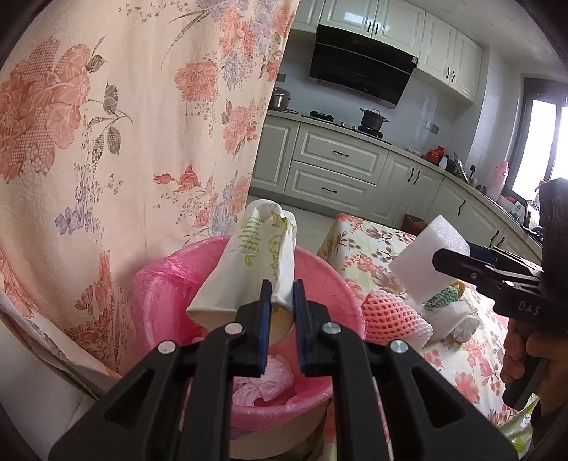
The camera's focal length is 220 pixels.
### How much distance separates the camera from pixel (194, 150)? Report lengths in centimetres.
29.7

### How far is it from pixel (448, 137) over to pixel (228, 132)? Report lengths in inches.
98.3

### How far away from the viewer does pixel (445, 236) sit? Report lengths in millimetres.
146

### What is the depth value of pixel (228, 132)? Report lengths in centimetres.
42.1

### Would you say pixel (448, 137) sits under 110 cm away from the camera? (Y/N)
N

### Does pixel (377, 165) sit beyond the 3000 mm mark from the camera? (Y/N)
N

